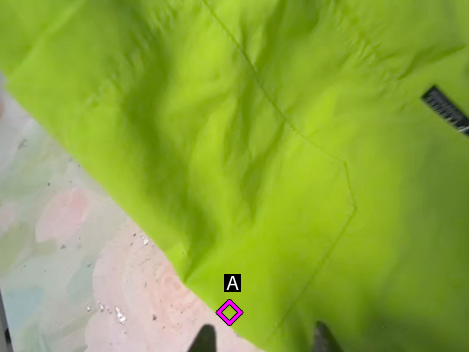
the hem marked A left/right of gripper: left
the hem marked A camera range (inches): 6
